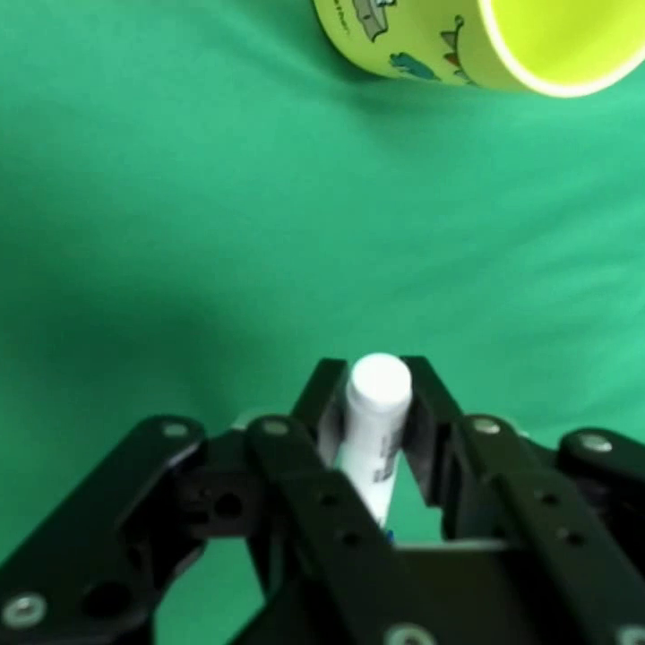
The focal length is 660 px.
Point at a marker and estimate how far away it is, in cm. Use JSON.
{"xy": [375, 443], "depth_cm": 15.9}
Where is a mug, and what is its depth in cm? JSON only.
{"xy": [435, 48], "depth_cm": 20.4}
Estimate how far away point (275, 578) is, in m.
0.107
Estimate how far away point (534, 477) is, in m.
0.107
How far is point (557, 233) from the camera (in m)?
0.342
